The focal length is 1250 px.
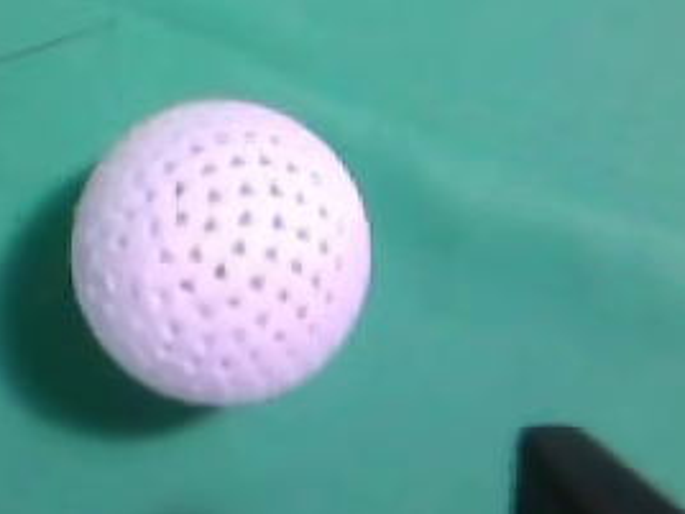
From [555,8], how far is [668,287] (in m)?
0.047

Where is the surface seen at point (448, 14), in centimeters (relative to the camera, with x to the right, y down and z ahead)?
(1.7, -3.8, 19.8)

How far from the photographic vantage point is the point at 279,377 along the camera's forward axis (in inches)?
6.38

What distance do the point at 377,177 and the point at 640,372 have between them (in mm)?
50

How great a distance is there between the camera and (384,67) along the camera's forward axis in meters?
0.197

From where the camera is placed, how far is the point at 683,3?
0.664 ft

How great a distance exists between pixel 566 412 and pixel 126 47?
8.8 centimetres

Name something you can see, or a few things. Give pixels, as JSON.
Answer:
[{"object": "ball", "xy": [218, 251]}]

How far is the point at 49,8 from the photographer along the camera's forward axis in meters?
0.191

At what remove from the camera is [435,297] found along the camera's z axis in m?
0.200

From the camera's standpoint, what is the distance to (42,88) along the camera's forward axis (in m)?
0.191

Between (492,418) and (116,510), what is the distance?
0.195 ft

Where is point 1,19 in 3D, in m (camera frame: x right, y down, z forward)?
(-0.053, -0.037, 0.190)

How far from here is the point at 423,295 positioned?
0.199m

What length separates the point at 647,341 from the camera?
0.668 ft
